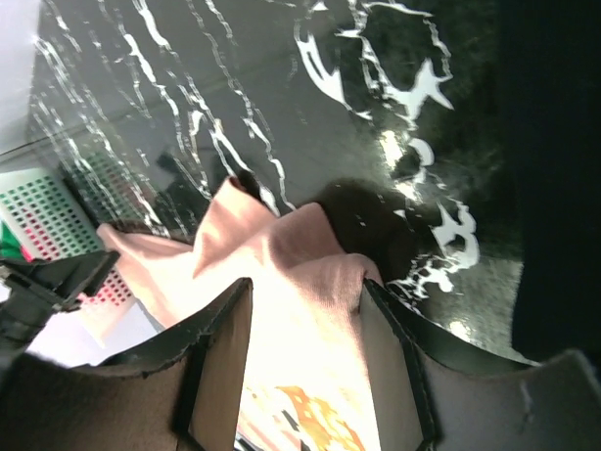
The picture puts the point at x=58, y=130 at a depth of 0.49m.
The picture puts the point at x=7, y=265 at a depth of 0.49m.
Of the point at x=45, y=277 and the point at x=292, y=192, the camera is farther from the point at x=45, y=277.
